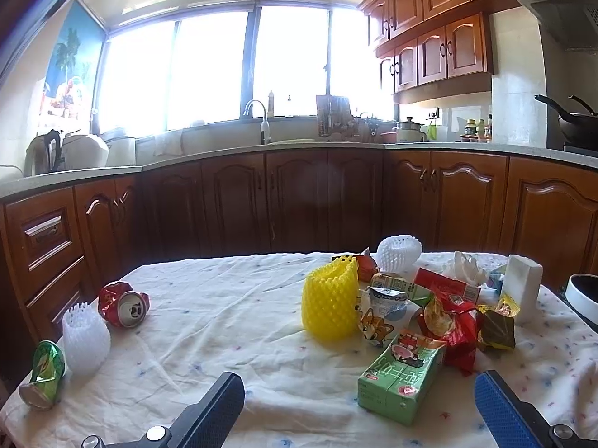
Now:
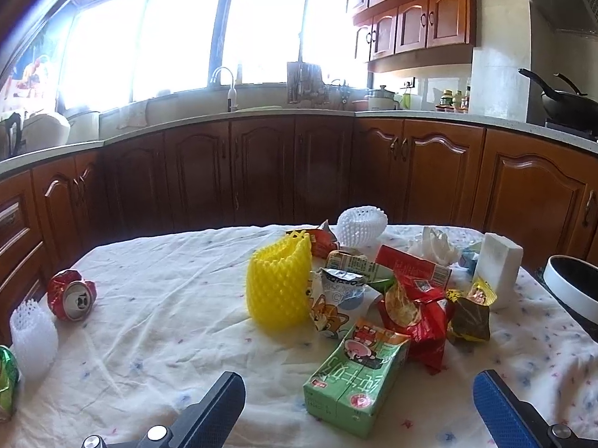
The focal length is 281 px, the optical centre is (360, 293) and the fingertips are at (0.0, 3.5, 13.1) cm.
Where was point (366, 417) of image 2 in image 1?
[412, 403]
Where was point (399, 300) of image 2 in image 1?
[436, 313]
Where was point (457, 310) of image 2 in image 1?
[486, 322]
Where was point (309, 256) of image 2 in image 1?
[356, 277]
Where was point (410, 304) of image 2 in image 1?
[445, 316]
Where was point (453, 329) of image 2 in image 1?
[482, 339]
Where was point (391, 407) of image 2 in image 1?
[431, 401]
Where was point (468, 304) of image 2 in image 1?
[495, 317]
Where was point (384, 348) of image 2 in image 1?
[424, 351]
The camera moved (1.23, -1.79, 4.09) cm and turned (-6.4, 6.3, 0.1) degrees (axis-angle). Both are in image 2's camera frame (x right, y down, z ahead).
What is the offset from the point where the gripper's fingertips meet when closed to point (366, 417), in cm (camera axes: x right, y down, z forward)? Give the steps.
Same point in image 1: (412, 403)
Lens distortion: small
Without the rotation = (412, 403) rotated by (6.4, -6.3, -0.1) degrees = (379, 367)
Parallax in y = 367 - 417 = -50 px
Pixels from centre = 367 - 293 = 74 px
Depth = (focal length * move down - pixels from centre * move ahead) / parallax = (281 * (-1.79) - 74 * 4.09) / (-50) = (-502.99 - 302.66) / (-50) = -805.65 / (-50) = 16.1 cm
Right of the camera ~ 0.3 cm
Down from the camera ~ 7.6 cm
From the fingertips = (right, down, depth) - fingertips = (0.3, 7.6, 16.1) - (0.0, 3.5, 13.1) = (0.3, 4.1, 3.0) cm
Between the fingers? no
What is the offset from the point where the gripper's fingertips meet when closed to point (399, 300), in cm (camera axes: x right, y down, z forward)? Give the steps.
Same point in image 1: (436, 313)
Lens distortion: small
Without the rotation = (436, 313) rotated by (6.4, -6.3, -0.1) degrees = (404, 281)
Parallax in y = 281 - 300 = -19 px
Pixels from centre = 281 - 293 = -12 px
Depth = (focal length * move down - pixels from centre * move ahead) / parallax = (281 * (-1.79) - (-12) * 4.09) / (-19) = (-502.99 - (-49.08)) / (-19) = -453.91 / (-19) = 23.9 cm
Right of the camera = (x - centre x) * depth / focal length = (399 - 360) * 23.9 / 281 = 3.3 cm
Down from the camera = (y - centre y) * depth / focal length = (300 - 293) * 23.9 / 281 = 0.6 cm
From the fingertips = (right, down, depth) - fingertips = (3.3, 0.6, 23.9) - (0.0, 3.5, 13.1) = (3.3, -2.9, 10.8) cm
Between the fingers? no
